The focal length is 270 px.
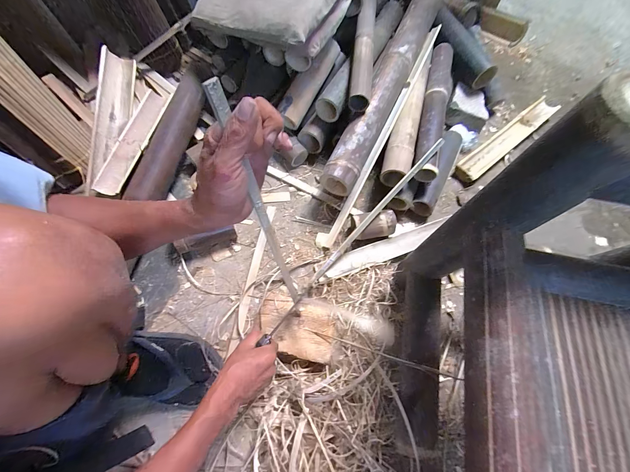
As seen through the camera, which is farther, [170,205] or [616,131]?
[170,205]

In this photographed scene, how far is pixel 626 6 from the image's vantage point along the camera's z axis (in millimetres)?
1093

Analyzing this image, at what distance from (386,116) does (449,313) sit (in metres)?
0.509

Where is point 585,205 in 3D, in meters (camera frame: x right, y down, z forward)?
(0.749, -0.084, 0.743)

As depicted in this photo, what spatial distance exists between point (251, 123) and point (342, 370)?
50.4 cm

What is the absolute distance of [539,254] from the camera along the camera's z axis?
1.087 ft

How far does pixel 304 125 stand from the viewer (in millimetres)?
725

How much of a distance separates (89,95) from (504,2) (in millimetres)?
1560

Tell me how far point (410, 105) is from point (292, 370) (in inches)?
27.56

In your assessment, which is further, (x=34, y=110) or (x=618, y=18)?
(x=618, y=18)

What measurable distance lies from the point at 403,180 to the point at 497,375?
0.436m

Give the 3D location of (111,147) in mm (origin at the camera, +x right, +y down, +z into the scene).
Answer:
(-467, -202, 615)

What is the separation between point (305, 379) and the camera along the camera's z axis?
0.551 metres

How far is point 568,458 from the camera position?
0.255m

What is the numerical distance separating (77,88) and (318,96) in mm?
599

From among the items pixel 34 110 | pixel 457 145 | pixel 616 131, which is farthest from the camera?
pixel 457 145

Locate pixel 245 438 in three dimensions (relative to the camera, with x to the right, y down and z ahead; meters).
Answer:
(-0.135, 0.394, 0.520)

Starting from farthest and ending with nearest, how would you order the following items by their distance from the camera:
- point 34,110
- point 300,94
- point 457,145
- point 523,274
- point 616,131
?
point 457,145
point 300,94
point 34,110
point 523,274
point 616,131

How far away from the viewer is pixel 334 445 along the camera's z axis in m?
0.492

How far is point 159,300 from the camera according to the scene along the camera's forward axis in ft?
1.951

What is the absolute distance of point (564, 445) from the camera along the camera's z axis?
258mm

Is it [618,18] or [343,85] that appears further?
[618,18]

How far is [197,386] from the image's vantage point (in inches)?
20.52
